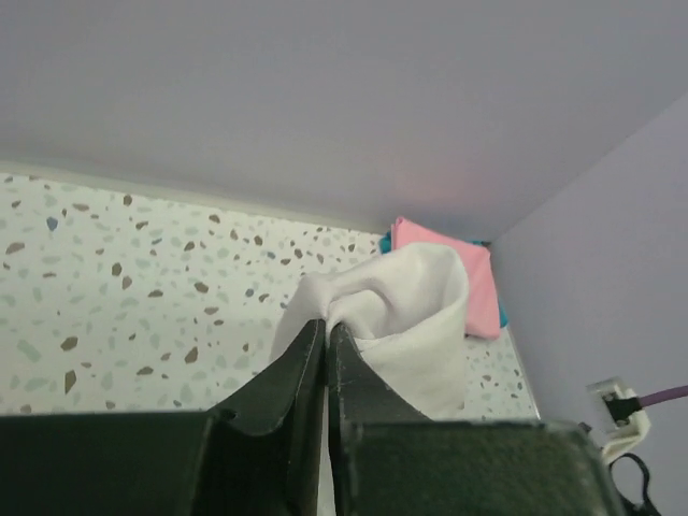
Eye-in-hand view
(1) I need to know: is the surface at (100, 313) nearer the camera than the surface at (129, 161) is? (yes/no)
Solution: Yes
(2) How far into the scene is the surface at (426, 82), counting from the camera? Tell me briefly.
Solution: The range from the camera to the surface at (426, 82) is 576 mm.
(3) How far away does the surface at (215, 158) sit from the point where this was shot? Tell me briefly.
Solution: From the viewpoint of this photo, the surface at (215, 158) is 639 mm away.
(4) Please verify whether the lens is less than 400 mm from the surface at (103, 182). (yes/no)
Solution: No
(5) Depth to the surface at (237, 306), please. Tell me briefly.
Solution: The surface at (237, 306) appears at a camera distance of 617 mm.
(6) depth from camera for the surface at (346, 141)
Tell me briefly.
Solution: The surface at (346, 141) sits 650 mm from the camera.
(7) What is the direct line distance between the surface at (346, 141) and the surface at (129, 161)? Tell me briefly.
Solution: Straight-line distance, the surface at (346, 141) to the surface at (129, 161): 326 mm.
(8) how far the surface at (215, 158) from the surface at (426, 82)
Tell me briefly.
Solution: distance from the surface at (215, 158) to the surface at (426, 82) is roughly 330 mm
